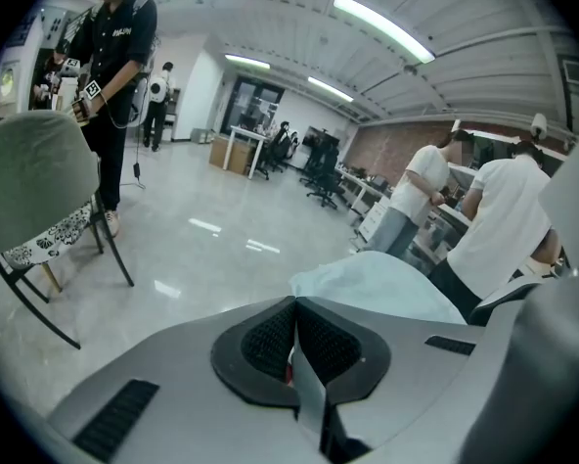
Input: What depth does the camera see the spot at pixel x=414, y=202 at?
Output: Around 79 cm.
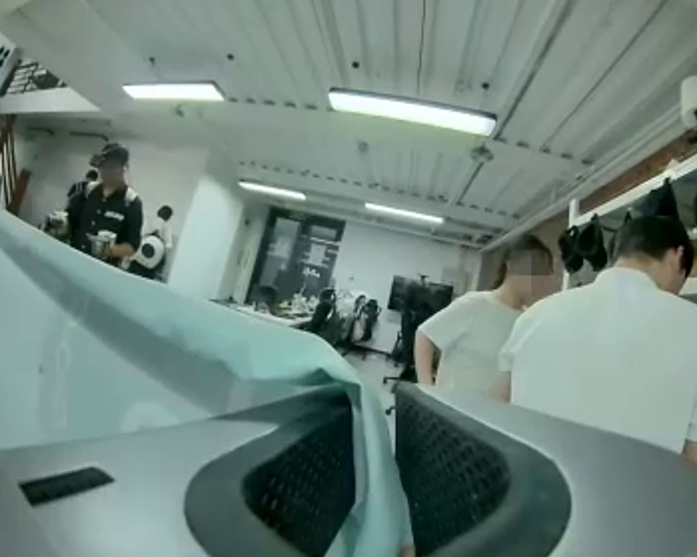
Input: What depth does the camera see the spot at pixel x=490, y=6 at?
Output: Around 115 cm.
